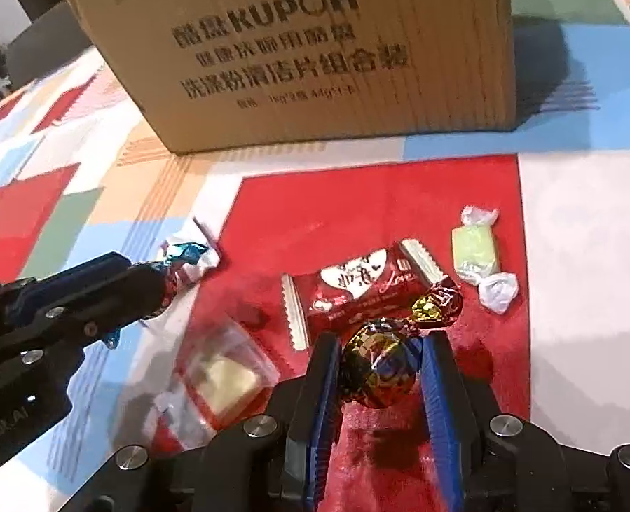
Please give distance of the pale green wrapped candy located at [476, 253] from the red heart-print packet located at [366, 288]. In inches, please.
about 1.8 inches
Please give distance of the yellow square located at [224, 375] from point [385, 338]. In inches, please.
about 3.4 inches
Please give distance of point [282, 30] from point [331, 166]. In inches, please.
about 3.2 inches
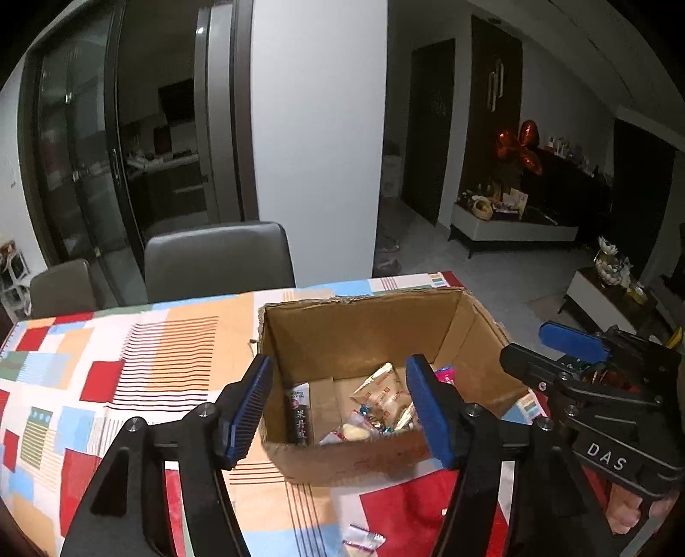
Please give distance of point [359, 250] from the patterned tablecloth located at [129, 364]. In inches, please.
about 49.0 inches
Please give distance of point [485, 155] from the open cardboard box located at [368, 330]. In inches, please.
about 96.4 inches
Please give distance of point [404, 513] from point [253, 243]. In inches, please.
about 21.9 inches
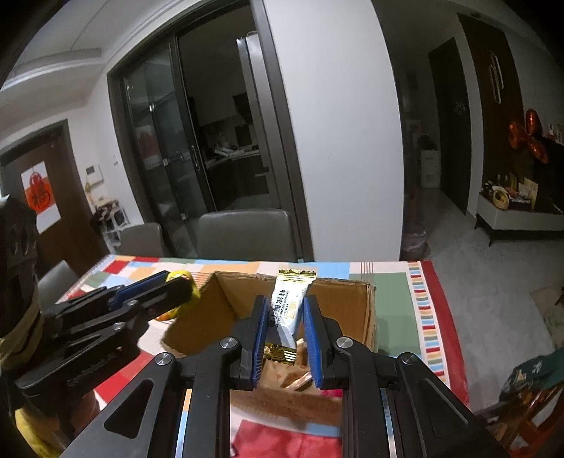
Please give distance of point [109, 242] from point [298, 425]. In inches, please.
about 99.0 inches
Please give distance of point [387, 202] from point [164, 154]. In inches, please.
about 67.0 inches
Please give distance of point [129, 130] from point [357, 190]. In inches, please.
about 77.9 inches
